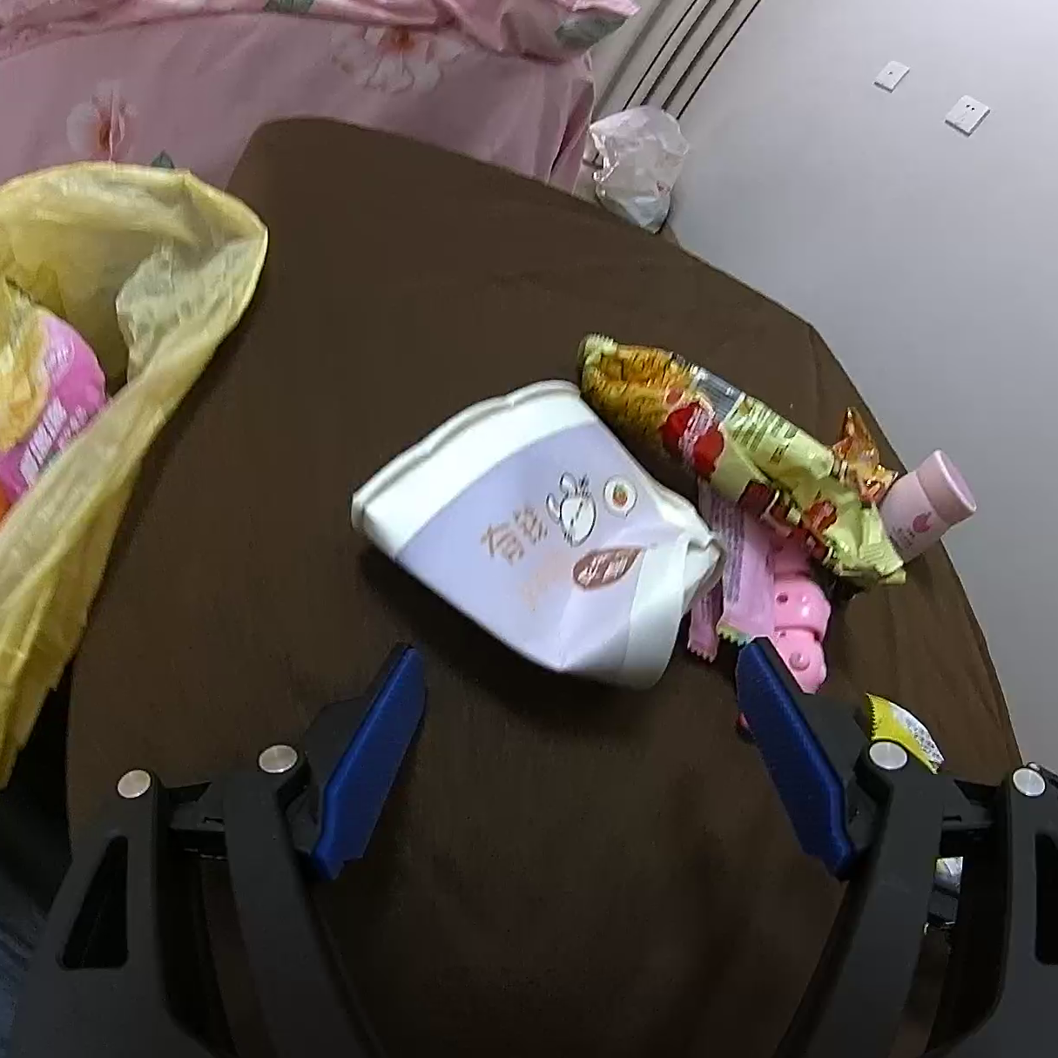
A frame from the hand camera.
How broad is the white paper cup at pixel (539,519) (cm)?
8.1 cm
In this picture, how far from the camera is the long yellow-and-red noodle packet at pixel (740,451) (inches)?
7.1 in
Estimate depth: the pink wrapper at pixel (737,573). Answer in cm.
17.7 cm
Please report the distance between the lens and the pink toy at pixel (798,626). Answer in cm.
17.3 cm
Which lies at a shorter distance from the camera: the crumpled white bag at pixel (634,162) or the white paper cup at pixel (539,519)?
the white paper cup
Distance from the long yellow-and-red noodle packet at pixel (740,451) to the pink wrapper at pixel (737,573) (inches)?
1.7 in
